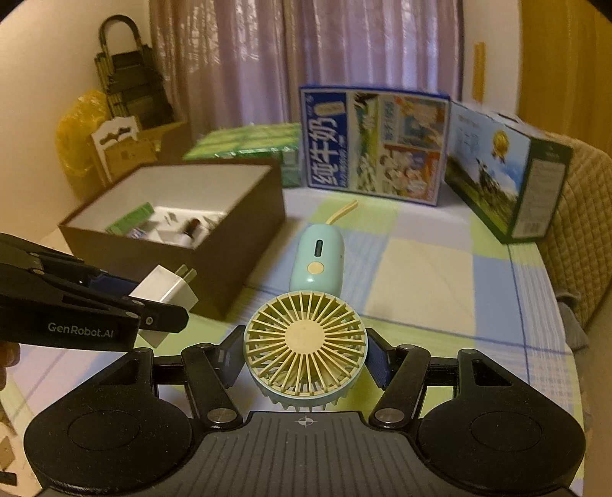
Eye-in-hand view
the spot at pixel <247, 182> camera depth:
0.491 meters
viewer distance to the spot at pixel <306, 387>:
0.110 meters
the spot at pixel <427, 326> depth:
0.320 meters
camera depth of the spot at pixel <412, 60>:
1.033 meters
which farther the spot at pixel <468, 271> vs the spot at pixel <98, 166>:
The spot at pixel <98, 166>
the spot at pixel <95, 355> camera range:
0.293 meters
